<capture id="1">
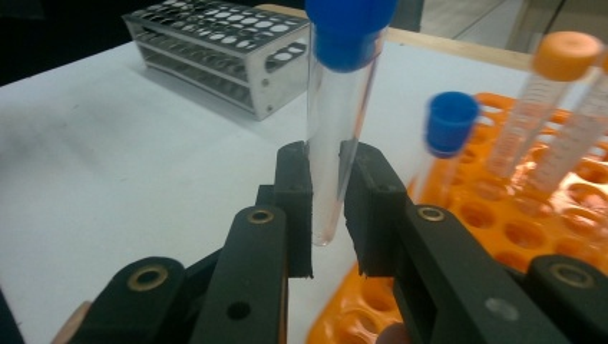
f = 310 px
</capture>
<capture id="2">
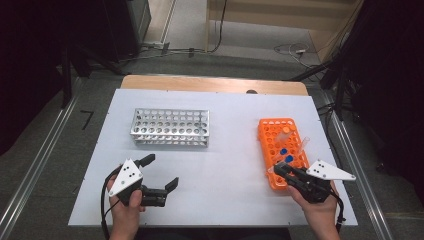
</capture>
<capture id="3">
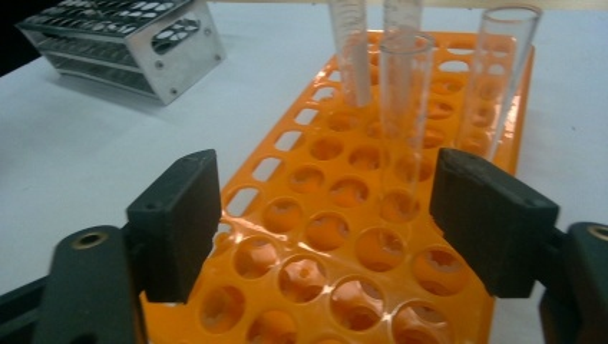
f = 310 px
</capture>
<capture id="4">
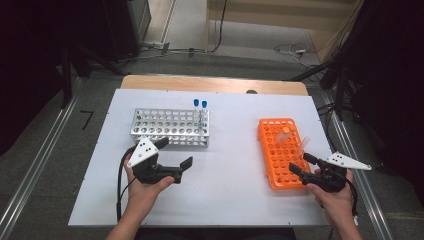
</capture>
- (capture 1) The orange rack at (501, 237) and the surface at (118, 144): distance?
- Roughly 342 mm.
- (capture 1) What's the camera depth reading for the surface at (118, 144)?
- Roughly 323 mm.
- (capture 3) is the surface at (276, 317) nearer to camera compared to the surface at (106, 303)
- No.
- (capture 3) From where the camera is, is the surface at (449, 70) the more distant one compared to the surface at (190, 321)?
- Yes.
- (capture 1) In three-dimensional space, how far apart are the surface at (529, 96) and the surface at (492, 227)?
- Roughly 66 mm.
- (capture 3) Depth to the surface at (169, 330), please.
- Roughly 114 mm.
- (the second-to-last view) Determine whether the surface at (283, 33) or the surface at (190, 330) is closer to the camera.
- The surface at (190, 330).
